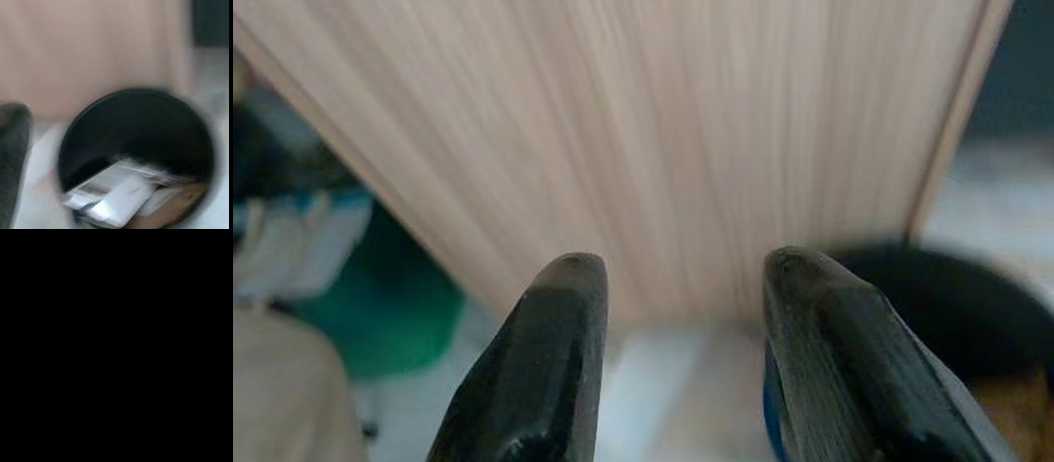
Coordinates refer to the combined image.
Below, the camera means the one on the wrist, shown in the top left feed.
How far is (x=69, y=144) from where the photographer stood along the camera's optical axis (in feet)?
2.11

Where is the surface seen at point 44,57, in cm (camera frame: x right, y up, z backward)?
(-16.5, 13.6, -74.8)

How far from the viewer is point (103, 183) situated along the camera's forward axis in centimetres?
60.2

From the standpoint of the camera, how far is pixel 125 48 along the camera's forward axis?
640mm

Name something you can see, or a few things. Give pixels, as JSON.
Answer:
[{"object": "bin", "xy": [199, 149]}]

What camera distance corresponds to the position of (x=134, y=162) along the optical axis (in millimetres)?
703

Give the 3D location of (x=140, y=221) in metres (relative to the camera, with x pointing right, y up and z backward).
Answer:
(0.040, -0.174, -0.543)

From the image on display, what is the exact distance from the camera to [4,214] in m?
0.08

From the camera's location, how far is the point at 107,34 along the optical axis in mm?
612

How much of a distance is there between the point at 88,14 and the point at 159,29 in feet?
0.43

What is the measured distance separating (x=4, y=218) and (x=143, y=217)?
0.50m

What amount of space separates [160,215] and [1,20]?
1.612 ft

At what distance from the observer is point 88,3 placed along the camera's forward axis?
0.55m

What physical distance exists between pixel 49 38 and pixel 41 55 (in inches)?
3.33

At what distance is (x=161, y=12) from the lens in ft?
1.74
